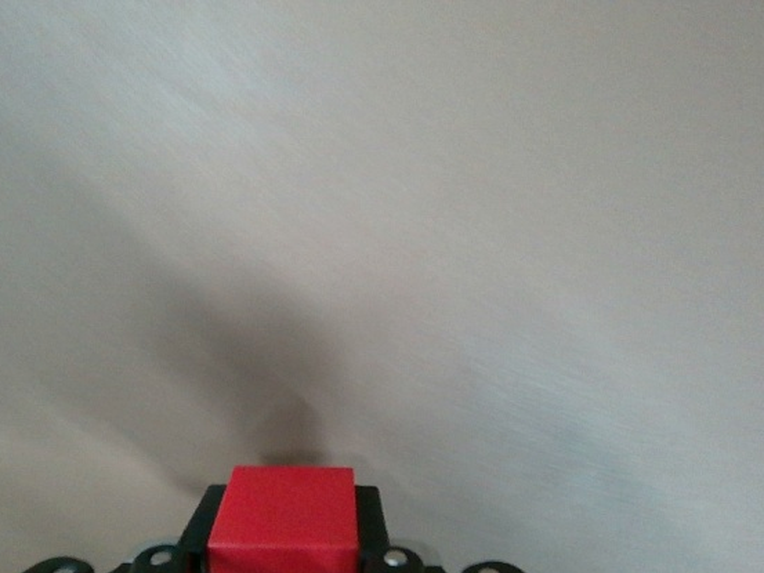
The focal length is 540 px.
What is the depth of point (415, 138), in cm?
16.0
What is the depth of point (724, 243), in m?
0.168
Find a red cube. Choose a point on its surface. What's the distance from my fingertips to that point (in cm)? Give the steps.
Where the fingertips would meet: at (292, 539), depth ≈ 16.4 cm
Red cube: at (283, 544), depth ≈ 11.6 cm
Forward = object depth - fingertip depth = 11.6 - 16.4 = -4.8 cm
Right of the fingertips ≈ 0.1 cm
Down from the fingertips ≈ -1.7 cm
Total distance = √(forward² + right² + down²) = √((-4.8)² + 0.1² + (-1.7)²) = 5.1 cm
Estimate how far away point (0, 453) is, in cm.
18.0
